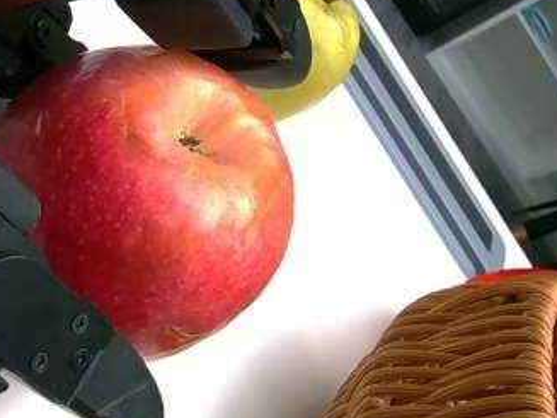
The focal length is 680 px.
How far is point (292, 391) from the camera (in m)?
0.23
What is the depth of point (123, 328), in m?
0.13
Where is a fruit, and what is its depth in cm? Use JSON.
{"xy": [329, 14], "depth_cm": 24.0}
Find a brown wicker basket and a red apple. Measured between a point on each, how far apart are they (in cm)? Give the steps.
Brown wicker basket: pixel (510, 403), depth ≈ 14.5 cm
Red apple: pixel (150, 159), depth ≈ 13.0 cm
Difference across the image ≈ 9.4 cm
Depth difference = 14.5 - 13.0 = 1.5 cm
Straight-line distance = √(difference across the image² + depth difference²) = √(9.4² + 1.5²) = 9.5 cm
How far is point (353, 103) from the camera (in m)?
0.39
